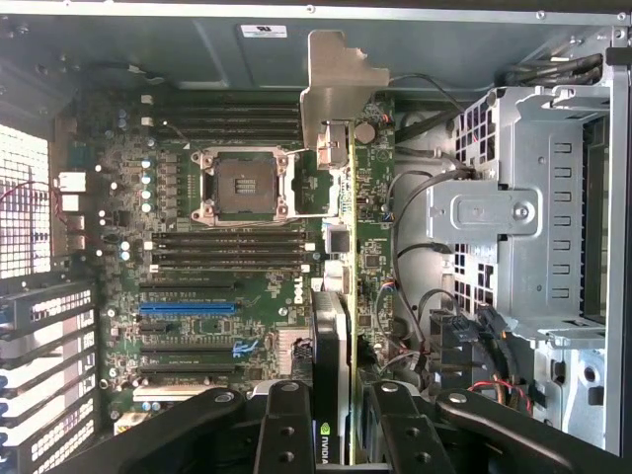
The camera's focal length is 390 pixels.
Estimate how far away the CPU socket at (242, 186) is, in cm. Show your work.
Actual size ≈ 8.5 cm
Endpoints: (201, 187), (291, 185)
Size in the image = sqrt((291 - 201)^2 + (187 - 185)^2) = 90 px
Distance = focal length * actual size / size in the image = 390 * 8.5 / 90 = 36.8 cm
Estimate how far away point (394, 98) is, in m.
0.379
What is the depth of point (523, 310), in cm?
30.1
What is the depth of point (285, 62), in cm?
31.1
